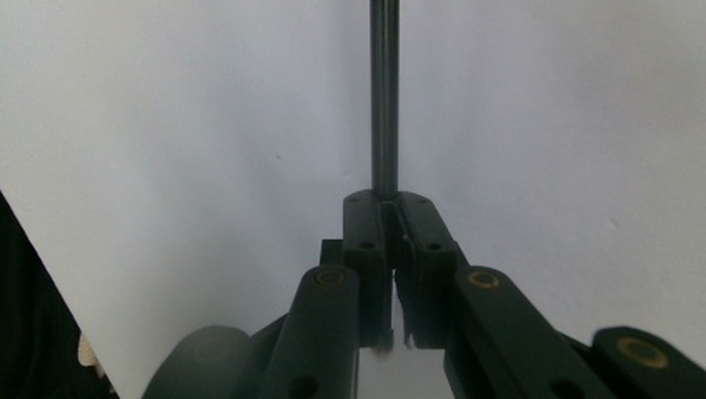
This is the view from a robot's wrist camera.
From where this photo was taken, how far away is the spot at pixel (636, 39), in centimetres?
12.0 cm

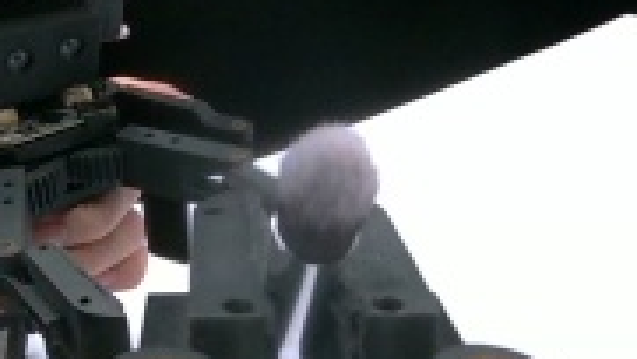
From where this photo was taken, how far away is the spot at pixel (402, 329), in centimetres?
7.7 cm

